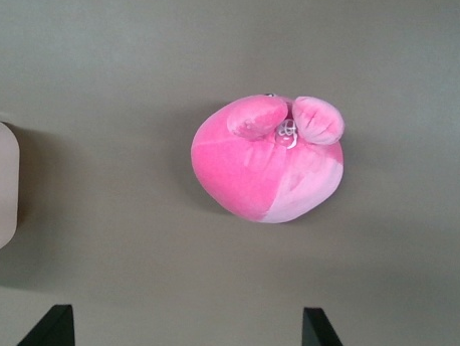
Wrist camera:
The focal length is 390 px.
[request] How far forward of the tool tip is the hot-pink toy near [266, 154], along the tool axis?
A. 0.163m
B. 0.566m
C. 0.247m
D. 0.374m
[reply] C.
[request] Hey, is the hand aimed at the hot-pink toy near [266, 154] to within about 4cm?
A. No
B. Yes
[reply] A.
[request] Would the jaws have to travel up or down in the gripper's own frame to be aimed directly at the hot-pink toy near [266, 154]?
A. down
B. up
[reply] B.
